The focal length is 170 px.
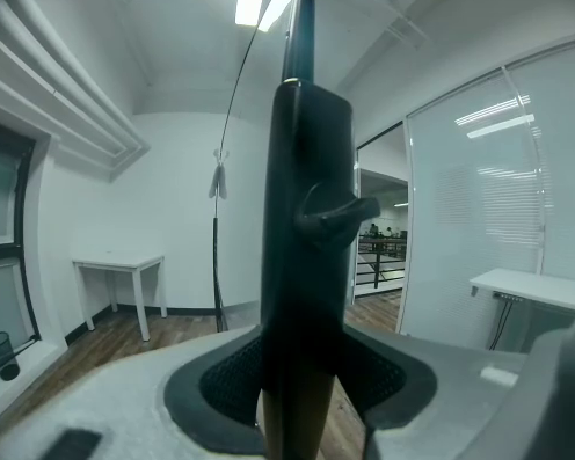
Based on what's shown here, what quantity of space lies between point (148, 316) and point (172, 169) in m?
1.799

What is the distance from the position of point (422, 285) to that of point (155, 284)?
114.86 inches

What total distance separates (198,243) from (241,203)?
69.6cm

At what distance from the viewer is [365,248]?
117.94 inches

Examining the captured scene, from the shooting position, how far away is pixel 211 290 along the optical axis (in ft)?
6.493

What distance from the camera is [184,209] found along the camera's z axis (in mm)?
1912

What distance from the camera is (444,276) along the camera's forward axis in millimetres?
1146

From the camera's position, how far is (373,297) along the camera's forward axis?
2.666 meters

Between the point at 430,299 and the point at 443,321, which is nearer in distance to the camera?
the point at 443,321

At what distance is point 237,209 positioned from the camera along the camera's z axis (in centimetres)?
205.4

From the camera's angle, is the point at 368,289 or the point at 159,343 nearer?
the point at 159,343

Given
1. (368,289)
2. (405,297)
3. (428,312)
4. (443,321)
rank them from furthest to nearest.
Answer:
(368,289) > (405,297) > (428,312) > (443,321)

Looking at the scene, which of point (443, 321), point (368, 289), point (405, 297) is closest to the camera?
point (443, 321)

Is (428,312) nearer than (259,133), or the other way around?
(428,312)

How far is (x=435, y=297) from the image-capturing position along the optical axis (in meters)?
1.196

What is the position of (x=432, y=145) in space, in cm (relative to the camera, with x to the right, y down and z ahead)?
(135.2, -83.1, 126.5)

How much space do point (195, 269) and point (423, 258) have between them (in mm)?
2457

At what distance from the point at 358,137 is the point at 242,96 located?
1.755 meters

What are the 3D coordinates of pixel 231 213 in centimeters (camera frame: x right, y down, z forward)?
(-66.5, -19.5, 203.7)

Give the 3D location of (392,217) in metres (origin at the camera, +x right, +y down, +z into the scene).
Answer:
(2.264, -0.302, 3.418)

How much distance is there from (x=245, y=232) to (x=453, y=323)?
2.315m

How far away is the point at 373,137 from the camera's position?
6.754 feet

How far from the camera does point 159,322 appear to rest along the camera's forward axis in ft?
5.349
